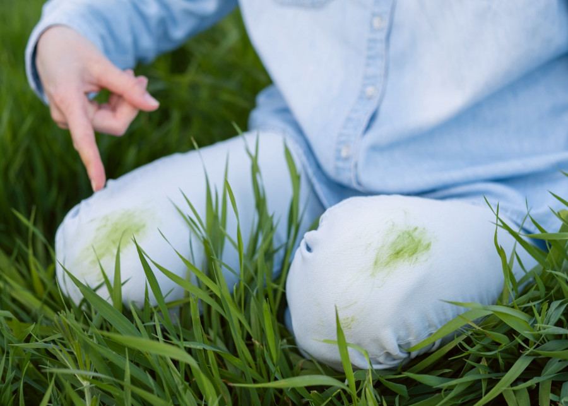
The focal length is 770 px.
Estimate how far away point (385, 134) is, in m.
0.66
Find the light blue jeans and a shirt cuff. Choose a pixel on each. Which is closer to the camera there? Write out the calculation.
Light blue jeans: at (328, 259), depth ≈ 57.3 cm
Shirt cuff: at (34, 45), depth ≈ 68.7 cm
Comparison: 57.3 < 68.7
Closer: light blue jeans
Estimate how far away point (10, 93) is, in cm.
86.0
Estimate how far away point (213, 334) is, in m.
0.59
